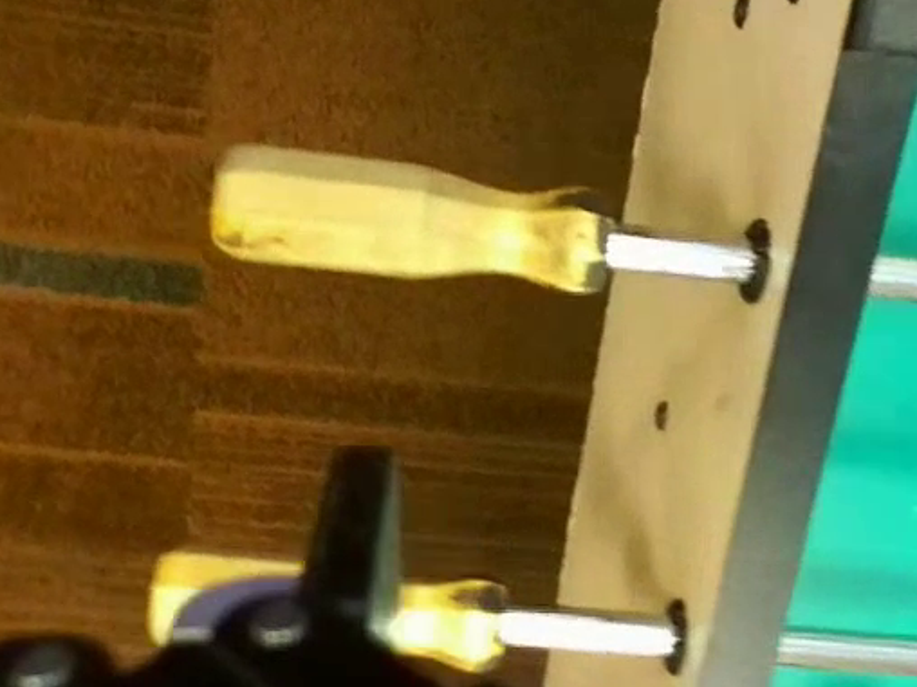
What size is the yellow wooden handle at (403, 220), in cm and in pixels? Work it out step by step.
True span ~ 12.1 cm
Endpoints: (213, 198), (602, 244)
Apparent span = sqrt((602 - 213)**2 + (244 - 198)**2) = 392 px
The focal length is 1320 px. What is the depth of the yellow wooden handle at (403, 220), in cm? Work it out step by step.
Distance from the camera = focal length * true span / apparent span = 1320 * 12.1 / 392 = 40.7 cm
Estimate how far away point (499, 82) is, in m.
1.31
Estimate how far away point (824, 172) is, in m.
0.39
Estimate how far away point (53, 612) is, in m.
1.57
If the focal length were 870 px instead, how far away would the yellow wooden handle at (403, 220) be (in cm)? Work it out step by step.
Distance from the camera = focal length * true span / apparent span = 870 * 12.1 / 392 = 26.9 cm
